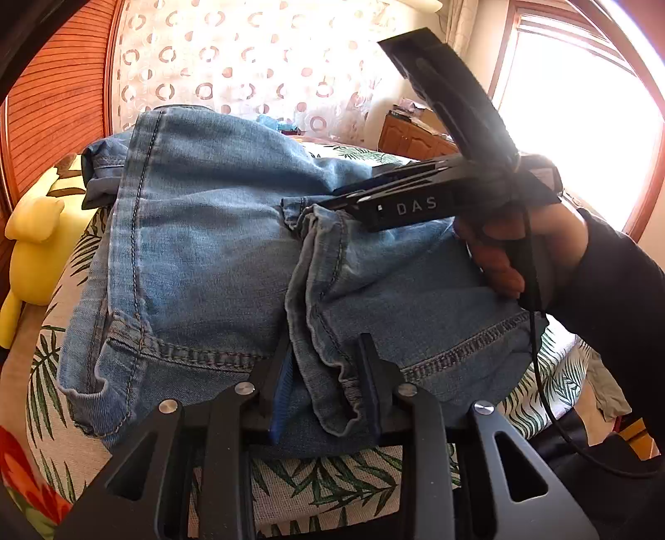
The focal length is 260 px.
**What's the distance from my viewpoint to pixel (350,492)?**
8.6 cm

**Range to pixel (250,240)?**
14.7 cm

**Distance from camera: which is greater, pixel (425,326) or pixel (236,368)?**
Pixel (425,326)

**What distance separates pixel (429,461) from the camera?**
4.7 cm

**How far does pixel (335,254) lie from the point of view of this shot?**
12.7 cm

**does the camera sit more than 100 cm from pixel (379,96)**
Yes

